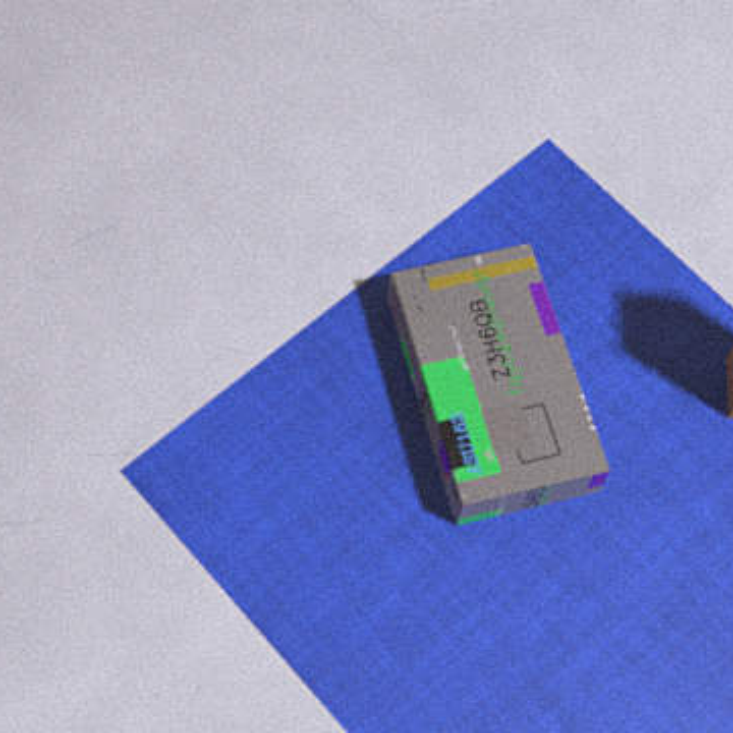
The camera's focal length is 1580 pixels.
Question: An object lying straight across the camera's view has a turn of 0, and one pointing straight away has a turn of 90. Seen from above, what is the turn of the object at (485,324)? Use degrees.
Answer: Around 75 deg.

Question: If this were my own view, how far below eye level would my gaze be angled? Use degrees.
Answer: Around 65 deg.

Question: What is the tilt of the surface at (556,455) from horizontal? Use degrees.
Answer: Around 0 deg.

